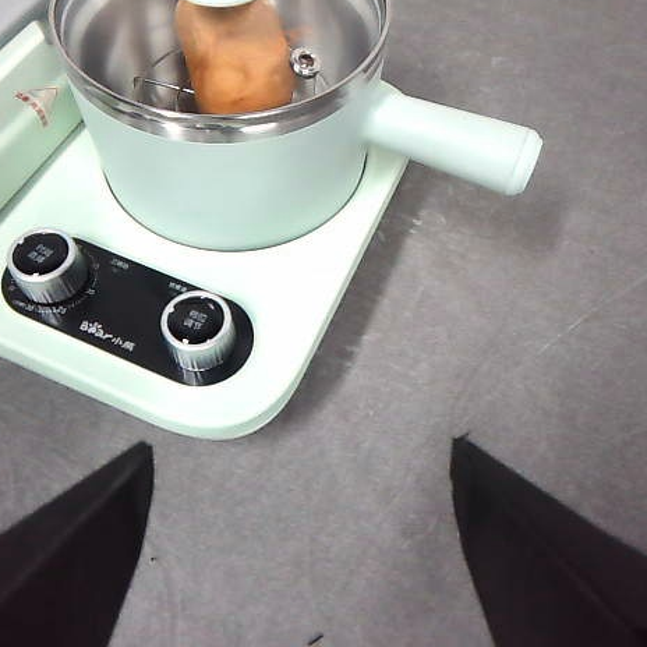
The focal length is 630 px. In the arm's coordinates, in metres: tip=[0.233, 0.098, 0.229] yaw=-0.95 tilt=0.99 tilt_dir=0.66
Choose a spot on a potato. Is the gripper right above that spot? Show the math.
Potato: pixel (234, 60)
Spot straight below the gripper: (318, 635)
Gap right in the image ≈ -0.036 m
Gap up in the image ≈ 0.221 m
Image right, in the arm's axes = (cos(yaw), sin(yaw)) = (cos(-0.95), sin(-0.95)) = (0.582, -0.813)
Image up, in the arm's axes = (-sin(yaw), cos(yaw)) = (0.813, 0.582)
Move = gap right × image right + gap up × image up = -0.036 × (0.582, -0.813) + 0.221 × (0.813, 0.582) = (0.159, 0.158) m
Target = tip + move = (0.233, 0.098) + (0.159, 0.158) = (0.392, 0.256) m
Length of the move = √(0.159² + 0.158²) = 0.224 m
Lined up (within 0.02 m)? 0.224 ≥ 0.02, so no
